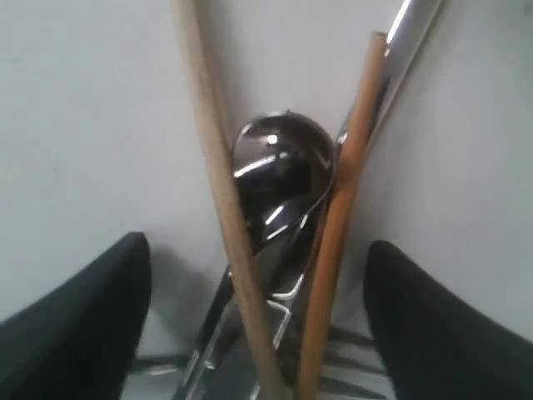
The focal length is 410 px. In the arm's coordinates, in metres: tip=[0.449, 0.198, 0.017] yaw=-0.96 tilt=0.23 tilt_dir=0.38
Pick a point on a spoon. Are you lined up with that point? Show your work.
Spoon: pixel (284, 166)
Going straight down, the gripper lands at: (263, 291)
Gap right in the picture: about 0.004 m
Gap up in the picture: about 0.039 m
Picture right, in the arm's axes = (cos(yaw), sin(yaw)) = (cos(-0.96), sin(-0.96)) = (0.574, -0.819)
Picture up, in the arm's axes = (-sin(yaw), cos(yaw)) = (0.819, 0.574)
Move = gap right * picture right + gap up * picture up = 0.004 * (0.574, -0.819) + 0.039 * (0.819, 0.574) = (0.034, 0.019) m
New position = tip + move = (0.449, 0.198) + (0.034, 0.019) = (0.483, 0.217) m
Length of the move = sqrt(0.034^2 + 0.019^2) = 0.039 m
Lined up (within 0.02 m)? 0.039 >= 0.02, so no
